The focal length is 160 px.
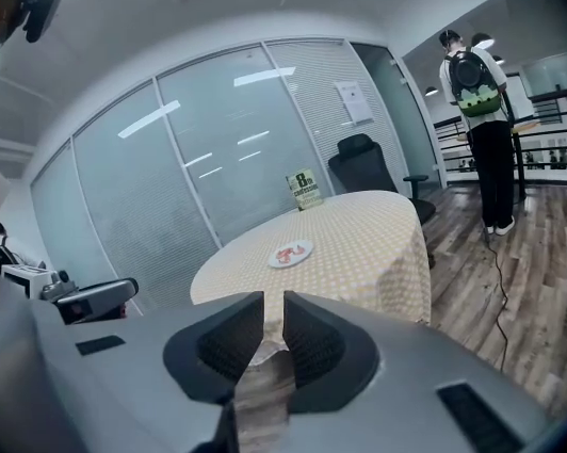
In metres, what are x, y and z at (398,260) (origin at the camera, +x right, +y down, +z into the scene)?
(0.235, 0.073, 0.294)

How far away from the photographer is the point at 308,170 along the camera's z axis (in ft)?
3.120

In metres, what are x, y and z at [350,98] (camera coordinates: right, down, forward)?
(0.699, -1.276, 1.291)

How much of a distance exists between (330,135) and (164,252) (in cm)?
177.3

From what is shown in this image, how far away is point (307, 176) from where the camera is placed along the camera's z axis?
3.170 feet

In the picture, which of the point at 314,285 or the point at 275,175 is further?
the point at 275,175

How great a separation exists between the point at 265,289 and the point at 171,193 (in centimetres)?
116.1

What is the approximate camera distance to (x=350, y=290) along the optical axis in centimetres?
27.7

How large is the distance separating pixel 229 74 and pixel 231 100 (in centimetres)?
29.4

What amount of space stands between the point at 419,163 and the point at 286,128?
1.911 meters

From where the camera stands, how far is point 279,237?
73.0cm

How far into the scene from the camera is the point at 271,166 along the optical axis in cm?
124.2

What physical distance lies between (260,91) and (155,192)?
1.234m

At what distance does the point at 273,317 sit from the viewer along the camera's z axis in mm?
287

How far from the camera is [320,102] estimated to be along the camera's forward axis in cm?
124.2

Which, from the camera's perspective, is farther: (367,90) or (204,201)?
(367,90)

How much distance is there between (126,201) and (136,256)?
0.474m

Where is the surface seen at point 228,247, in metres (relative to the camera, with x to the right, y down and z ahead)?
(-0.326, 0.131, 0.928)

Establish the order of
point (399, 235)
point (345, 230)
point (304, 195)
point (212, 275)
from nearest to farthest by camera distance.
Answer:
point (399, 235) < point (345, 230) < point (212, 275) < point (304, 195)

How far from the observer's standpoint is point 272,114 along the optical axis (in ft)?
3.832

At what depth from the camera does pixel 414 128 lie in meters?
1.641

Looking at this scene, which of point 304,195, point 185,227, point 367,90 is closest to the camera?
point 304,195

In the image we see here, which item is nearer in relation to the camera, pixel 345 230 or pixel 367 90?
pixel 345 230
